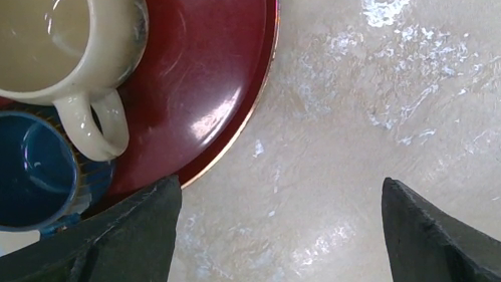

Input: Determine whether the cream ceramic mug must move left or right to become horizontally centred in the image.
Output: right
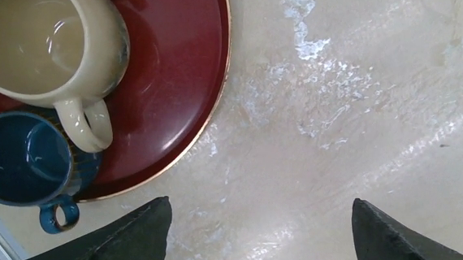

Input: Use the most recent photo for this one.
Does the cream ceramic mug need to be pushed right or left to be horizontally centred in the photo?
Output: right
